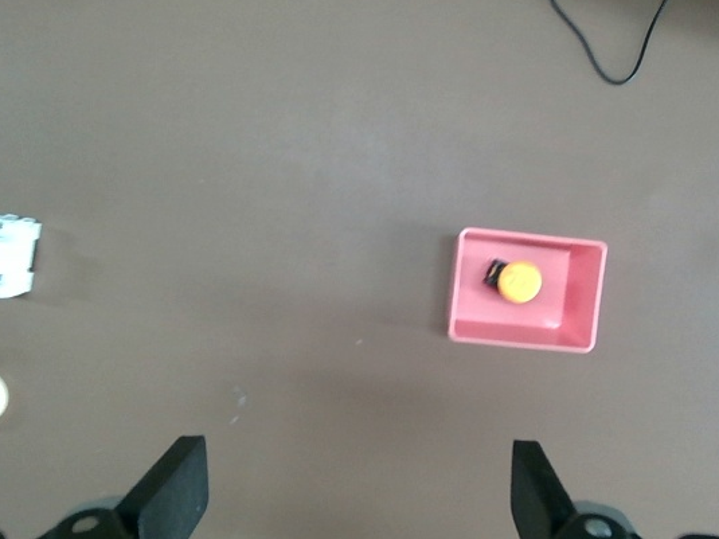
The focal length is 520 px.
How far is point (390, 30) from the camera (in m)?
0.548
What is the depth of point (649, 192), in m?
0.578
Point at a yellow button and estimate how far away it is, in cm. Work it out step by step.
Location: (519, 282)
Endpoints: (497, 282), (540, 282)
Size in the image = 540 - 497 = 43 px
Physical size ≈ 4.1 cm
Distance from the camera = focal length × physical size / size in the image = 520 × 4.1 / 43 = 49.6 cm
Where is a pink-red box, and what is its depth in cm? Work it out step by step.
Location: (558, 321)
Endpoints: (453, 282), (600, 299)
Size in the image = √((600 - 453)² + (299 - 282)²) = 148 px
Physical size ≈ 15.1 cm
Distance from the camera = focal length × physical size / size in the image = 520 × 15.1 / 148 = 53.1 cm
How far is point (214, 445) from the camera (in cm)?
56.8
